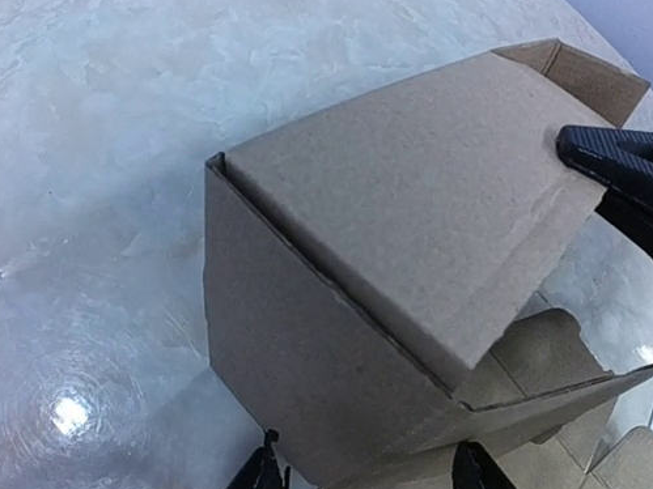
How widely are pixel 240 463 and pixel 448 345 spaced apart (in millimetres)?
118

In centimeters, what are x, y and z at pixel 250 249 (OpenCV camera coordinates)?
(-1.5, 0.1, 8.8)

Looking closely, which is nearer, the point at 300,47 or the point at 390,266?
the point at 390,266

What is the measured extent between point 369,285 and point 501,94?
0.278ft

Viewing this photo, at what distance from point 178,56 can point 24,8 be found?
10.3 cm

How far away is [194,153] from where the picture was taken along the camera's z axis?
0.198 m

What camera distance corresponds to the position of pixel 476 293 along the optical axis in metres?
0.071

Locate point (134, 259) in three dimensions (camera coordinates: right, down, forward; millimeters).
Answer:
(-75, 6, 170)

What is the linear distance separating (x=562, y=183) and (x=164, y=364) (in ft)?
0.461

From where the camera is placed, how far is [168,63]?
215mm

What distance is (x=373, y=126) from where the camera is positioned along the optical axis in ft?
0.319

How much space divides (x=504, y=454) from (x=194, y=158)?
0.618 feet

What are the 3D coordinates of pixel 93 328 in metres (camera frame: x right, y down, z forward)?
(-0.086, 0.031, 0.153)

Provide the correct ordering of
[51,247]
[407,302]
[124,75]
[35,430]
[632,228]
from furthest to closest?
[124,75] > [51,247] > [35,430] > [632,228] > [407,302]

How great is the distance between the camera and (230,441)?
0.153 metres

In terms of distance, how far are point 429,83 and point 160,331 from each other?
0.125 metres

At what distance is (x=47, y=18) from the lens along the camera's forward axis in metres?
0.202

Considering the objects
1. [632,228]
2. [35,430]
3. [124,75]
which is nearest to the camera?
[632,228]

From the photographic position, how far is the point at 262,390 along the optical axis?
13.0 cm

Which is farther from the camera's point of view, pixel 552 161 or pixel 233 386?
pixel 233 386

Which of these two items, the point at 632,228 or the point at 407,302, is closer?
the point at 407,302

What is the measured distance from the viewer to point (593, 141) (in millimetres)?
100

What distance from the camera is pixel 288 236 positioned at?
7.9 cm
